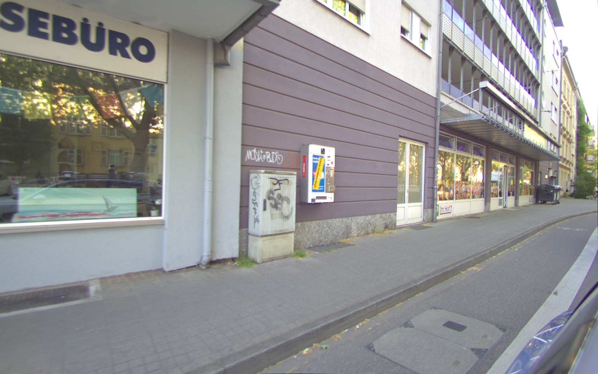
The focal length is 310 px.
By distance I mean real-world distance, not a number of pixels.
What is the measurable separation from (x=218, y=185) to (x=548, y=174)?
3133cm

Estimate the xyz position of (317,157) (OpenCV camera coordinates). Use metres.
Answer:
(0.40, -0.46, 5.64)

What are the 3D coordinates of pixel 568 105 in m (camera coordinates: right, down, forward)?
(31.24, -8.58, 35.32)

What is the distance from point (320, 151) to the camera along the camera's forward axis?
5691 millimetres

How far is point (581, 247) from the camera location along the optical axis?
7477 millimetres

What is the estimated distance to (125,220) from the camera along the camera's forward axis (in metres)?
4.02

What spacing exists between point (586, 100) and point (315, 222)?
60.3 metres

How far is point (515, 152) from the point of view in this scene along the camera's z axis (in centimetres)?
1787

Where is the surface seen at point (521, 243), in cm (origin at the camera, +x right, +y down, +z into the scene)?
(577, 147, 788)

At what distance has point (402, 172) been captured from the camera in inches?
344

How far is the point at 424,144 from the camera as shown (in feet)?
31.8

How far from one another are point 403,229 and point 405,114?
3.04 meters

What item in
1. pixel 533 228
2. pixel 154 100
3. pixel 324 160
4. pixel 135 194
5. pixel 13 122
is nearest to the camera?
pixel 154 100

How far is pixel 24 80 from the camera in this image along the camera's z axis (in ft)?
15.8

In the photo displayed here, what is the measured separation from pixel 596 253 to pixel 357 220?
5.27m

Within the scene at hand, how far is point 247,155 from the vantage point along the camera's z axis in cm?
488

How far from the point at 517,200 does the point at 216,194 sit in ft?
67.2

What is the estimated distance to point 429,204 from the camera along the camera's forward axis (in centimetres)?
975

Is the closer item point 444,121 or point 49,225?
point 49,225

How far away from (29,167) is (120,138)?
2.26 m

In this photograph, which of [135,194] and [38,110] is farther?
[135,194]

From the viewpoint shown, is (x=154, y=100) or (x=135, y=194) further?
(x=135, y=194)

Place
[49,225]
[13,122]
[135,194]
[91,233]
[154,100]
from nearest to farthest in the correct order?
[49,225]
[91,233]
[154,100]
[135,194]
[13,122]
